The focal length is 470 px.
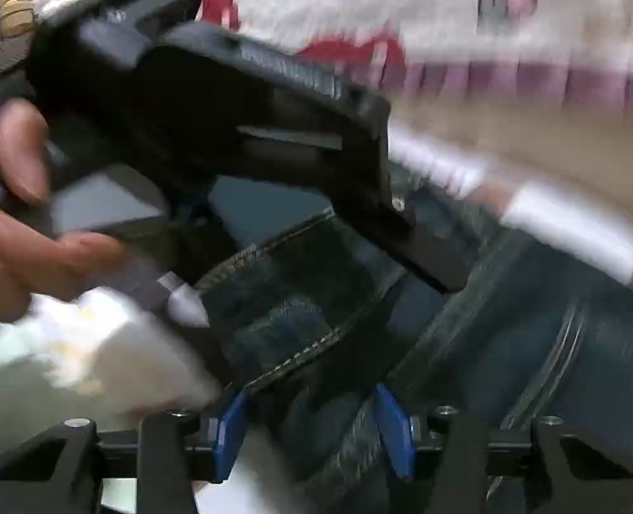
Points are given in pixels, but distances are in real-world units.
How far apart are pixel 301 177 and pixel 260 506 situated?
150mm

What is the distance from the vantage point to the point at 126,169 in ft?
0.596

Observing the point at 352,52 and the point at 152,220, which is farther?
the point at 352,52

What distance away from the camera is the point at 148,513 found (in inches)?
2.26

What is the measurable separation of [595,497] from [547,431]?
0.026 metres

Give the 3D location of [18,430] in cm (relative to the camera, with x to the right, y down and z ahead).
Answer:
(-17.2, 9.7, 22.3)

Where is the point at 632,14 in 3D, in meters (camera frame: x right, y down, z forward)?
(0.295, -0.233, 0.333)

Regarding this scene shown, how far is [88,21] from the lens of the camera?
0.537 ft

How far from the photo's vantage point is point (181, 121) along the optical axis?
0.162m

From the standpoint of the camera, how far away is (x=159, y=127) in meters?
0.168

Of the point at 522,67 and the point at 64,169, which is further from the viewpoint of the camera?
the point at 522,67

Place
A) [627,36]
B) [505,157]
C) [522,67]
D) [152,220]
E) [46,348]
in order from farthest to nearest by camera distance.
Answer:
[505,157]
[522,67]
[627,36]
[46,348]
[152,220]

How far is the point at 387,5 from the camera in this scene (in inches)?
20.42

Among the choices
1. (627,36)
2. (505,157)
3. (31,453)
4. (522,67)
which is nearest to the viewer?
(31,453)

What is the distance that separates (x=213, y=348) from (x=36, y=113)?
173mm

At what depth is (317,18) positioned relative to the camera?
0.593m

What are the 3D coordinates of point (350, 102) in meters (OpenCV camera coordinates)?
(0.010, -0.045, 0.134)

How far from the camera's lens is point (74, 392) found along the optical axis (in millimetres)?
248

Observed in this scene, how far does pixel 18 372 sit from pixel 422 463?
0.892ft

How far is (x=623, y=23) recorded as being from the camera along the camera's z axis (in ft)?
1.128

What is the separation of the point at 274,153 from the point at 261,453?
0.488 feet

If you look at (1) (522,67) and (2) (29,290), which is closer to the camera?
(2) (29,290)

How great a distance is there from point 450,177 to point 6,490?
0.491m
